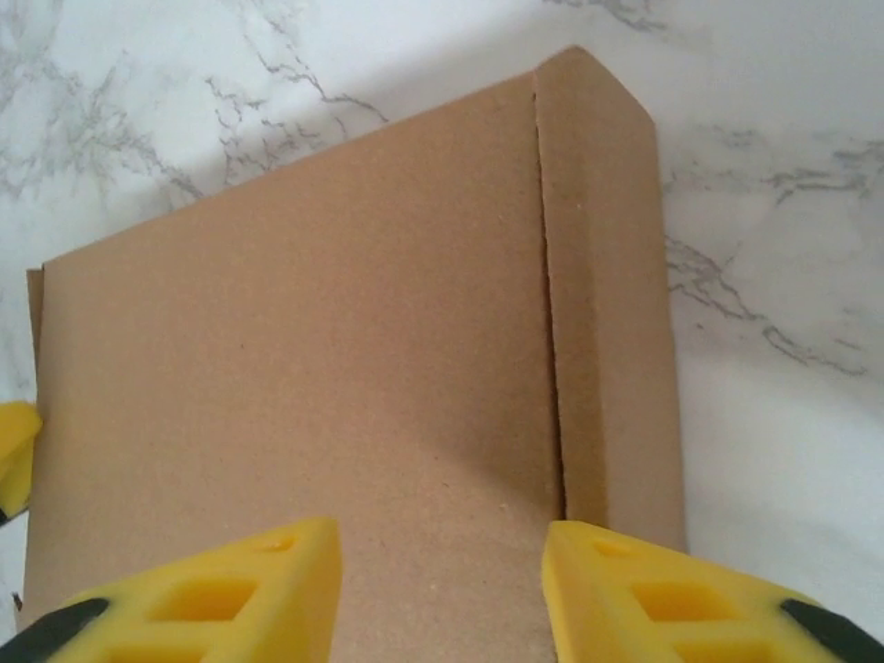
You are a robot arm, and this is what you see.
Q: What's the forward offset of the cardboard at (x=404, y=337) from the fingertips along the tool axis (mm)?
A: about 41 mm
